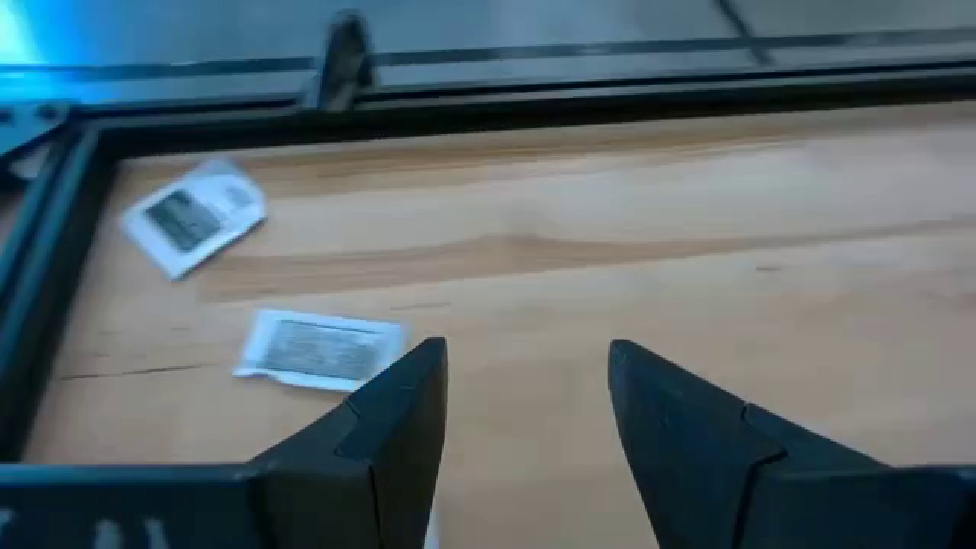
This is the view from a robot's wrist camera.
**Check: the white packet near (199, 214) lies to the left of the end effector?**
yes

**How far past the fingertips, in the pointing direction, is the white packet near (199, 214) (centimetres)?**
approximately 13.4 centimetres

